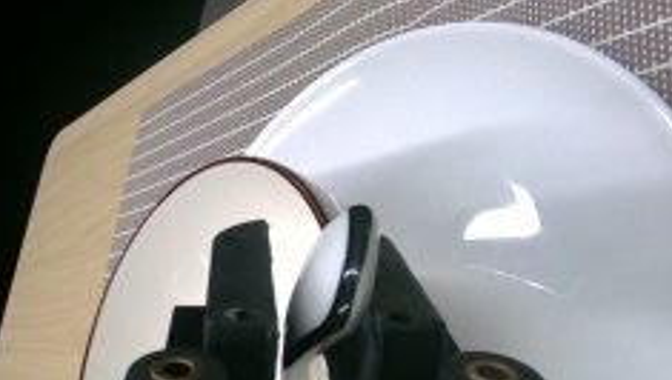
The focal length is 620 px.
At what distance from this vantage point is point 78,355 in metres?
0.354

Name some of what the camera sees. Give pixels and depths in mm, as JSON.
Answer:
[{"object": "white spoon", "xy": [327, 290], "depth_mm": 80}]

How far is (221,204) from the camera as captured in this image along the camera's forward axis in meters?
0.172

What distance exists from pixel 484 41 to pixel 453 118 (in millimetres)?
24

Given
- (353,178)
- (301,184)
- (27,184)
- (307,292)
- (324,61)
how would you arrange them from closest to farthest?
(307,292)
(301,184)
(353,178)
(324,61)
(27,184)

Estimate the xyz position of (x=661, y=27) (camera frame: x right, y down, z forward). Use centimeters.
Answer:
(8.1, -4.1, 17.5)

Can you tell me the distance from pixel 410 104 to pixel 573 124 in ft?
0.179

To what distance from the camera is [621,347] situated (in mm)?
147

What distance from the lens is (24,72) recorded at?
1099 millimetres

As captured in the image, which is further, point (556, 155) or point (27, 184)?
point (27, 184)

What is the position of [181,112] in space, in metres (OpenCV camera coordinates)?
(-0.091, -0.045, 0.358)

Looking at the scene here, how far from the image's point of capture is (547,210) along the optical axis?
0.171 m

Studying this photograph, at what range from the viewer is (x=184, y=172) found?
1.083 feet

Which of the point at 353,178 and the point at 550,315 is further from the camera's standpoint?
the point at 353,178

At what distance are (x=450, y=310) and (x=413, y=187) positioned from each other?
0.043 meters

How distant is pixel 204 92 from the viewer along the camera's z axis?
1.132 feet

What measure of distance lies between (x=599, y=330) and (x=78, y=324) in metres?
0.315

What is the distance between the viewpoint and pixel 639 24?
17.9cm
